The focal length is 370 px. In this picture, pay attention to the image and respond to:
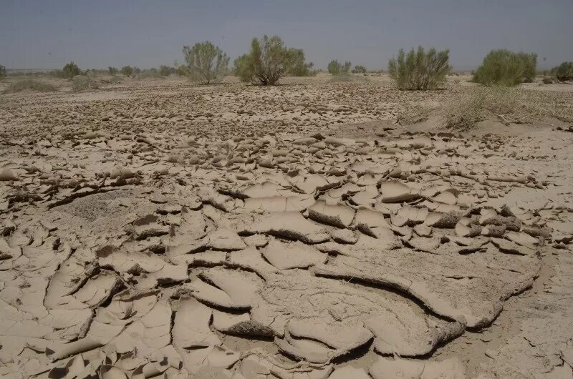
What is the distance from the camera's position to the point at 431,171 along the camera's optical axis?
11.8ft

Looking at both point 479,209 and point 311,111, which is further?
point 311,111

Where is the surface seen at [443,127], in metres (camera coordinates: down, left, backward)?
(-0.97, -2.46, -5.78)

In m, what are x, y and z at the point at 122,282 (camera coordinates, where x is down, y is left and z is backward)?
(0.50, 0.87, -1.96)

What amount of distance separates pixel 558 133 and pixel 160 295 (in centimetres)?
568

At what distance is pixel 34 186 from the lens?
3254 millimetres

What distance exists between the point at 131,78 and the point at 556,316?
105 feet

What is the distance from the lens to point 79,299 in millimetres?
1871

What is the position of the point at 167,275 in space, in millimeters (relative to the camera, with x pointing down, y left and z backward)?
(483, 663, -2062)

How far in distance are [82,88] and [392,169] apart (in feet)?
53.8

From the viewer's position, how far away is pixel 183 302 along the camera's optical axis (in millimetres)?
1851

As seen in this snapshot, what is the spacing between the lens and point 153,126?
607cm

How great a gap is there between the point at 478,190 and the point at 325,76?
23857mm

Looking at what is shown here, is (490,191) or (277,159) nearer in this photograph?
(490,191)

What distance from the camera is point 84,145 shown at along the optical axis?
476 centimetres

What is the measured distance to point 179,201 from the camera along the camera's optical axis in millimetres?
2994

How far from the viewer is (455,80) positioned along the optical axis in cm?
2011

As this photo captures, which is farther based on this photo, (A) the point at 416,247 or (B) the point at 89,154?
(B) the point at 89,154

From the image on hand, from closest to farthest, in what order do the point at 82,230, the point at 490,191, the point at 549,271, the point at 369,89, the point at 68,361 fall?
1. the point at 68,361
2. the point at 549,271
3. the point at 82,230
4. the point at 490,191
5. the point at 369,89

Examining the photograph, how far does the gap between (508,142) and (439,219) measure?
305 centimetres

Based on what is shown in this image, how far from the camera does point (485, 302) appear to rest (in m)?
1.79

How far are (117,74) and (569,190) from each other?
140 ft

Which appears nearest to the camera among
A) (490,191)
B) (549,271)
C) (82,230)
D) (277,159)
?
(549,271)
